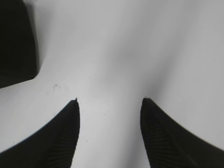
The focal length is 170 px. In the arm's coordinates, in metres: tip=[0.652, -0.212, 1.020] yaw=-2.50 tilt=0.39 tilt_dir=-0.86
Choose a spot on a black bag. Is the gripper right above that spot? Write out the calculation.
Black bag: pixel (15, 42)
Spot straight below the gripper: (112, 86)
Error right in the picture ≈ -0.157 m
Error up in the picture ≈ 0.076 m
Picture right, in the arm's axes = (cos(yaw), sin(yaw)) = (cos(-2.50), sin(-2.50)) = (-0.801, -0.598)
Picture up, in the arm's axes = (-sin(yaw), cos(yaw)) = (0.598, -0.801)
Move = error right × picture right + error up × picture up = -0.157 × (-0.801, -0.598) + 0.076 × (0.598, -0.801) = (0.171, 0.033) m
New position = tip + move = (0.652, -0.212) + (0.171, 0.033) = (0.823, -0.179) m
Length of the move = √(0.171² + 0.033²) = 0.174 m
Lined up (within 0.02 m)? 0.174 ≥ 0.02, so no
